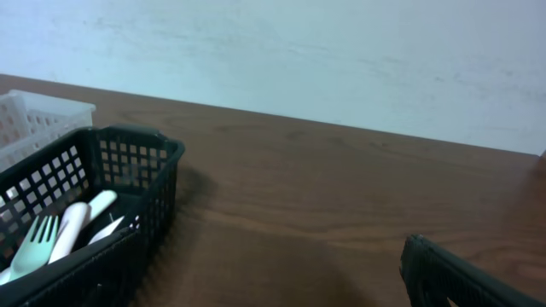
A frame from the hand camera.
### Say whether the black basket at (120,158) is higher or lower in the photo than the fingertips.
Higher.

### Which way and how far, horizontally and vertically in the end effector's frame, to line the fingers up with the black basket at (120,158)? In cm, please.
Left 17.8 centimeters, down 7.0 centimeters.

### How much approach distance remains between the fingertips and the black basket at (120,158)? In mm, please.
Around 220 millimeters.

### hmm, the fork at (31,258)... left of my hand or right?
Left.

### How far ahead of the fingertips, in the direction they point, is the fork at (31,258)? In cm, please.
Around 10.7 centimeters.

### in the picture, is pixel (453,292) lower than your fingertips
Yes.

